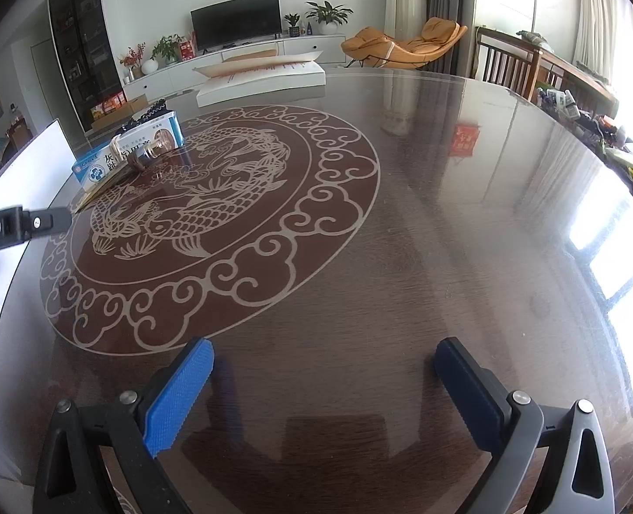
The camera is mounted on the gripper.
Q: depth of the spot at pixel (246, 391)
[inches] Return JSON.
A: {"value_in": 4.2}
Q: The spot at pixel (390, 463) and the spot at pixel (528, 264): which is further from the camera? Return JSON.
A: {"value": "spot at pixel (528, 264)"}
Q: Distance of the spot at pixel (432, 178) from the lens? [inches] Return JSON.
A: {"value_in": 7.6}
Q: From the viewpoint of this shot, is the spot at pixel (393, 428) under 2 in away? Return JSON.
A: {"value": false}
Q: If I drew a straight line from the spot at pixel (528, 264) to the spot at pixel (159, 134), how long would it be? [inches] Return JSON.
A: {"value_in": 13.8}
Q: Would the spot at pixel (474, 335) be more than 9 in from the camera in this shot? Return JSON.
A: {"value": false}
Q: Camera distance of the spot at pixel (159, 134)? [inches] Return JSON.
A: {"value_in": 9.2}
